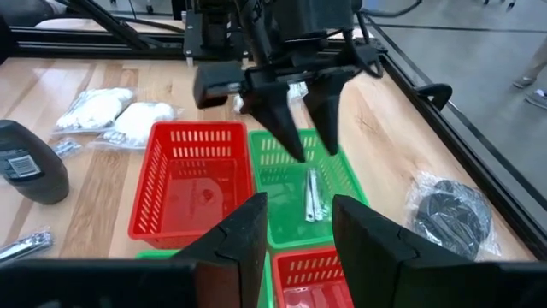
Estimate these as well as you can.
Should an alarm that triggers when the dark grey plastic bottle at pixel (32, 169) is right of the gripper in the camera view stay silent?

yes

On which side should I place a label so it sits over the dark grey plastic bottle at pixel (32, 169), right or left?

left

